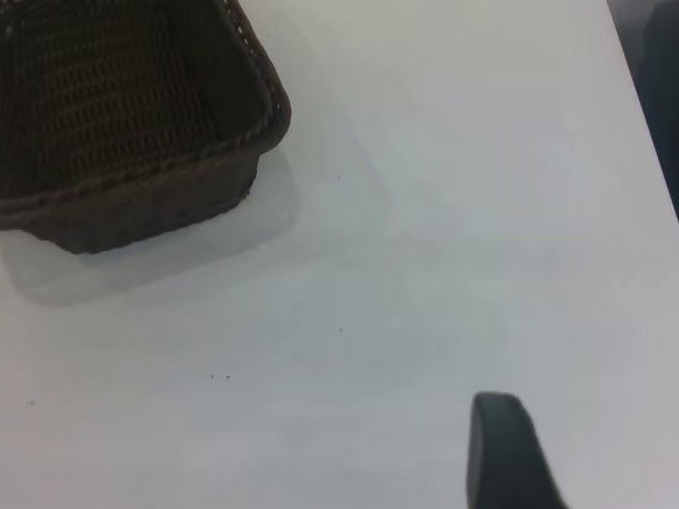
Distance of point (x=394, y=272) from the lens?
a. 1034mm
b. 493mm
b. 493mm
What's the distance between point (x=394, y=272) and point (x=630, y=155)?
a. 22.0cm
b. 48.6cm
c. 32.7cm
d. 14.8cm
a. 22.0cm
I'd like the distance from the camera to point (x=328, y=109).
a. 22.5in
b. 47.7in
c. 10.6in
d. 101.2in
a. 22.5in
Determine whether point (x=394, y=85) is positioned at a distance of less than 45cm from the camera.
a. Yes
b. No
b. No
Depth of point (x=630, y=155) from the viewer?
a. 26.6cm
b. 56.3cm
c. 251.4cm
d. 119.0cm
b. 56.3cm
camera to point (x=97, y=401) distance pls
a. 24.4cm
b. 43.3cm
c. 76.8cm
b. 43.3cm
